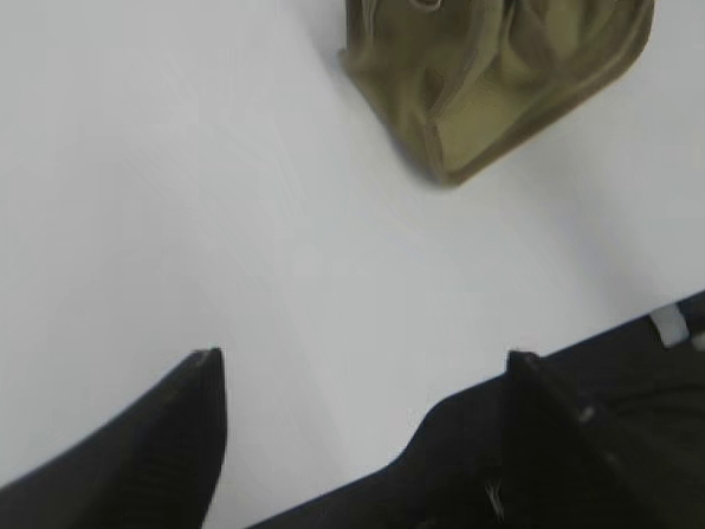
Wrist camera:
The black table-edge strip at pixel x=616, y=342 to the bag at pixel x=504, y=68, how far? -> 8.6 inches.
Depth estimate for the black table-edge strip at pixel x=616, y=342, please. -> 17.1 inches.
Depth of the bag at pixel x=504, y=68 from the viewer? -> 17.0 inches.
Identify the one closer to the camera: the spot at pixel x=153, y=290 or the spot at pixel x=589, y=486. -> The spot at pixel x=589, y=486.
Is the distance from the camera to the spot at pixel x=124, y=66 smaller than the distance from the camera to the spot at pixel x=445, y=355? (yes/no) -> No.
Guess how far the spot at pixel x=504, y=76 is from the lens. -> 17.3 inches.
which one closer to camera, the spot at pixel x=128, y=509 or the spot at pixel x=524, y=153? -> The spot at pixel x=128, y=509.
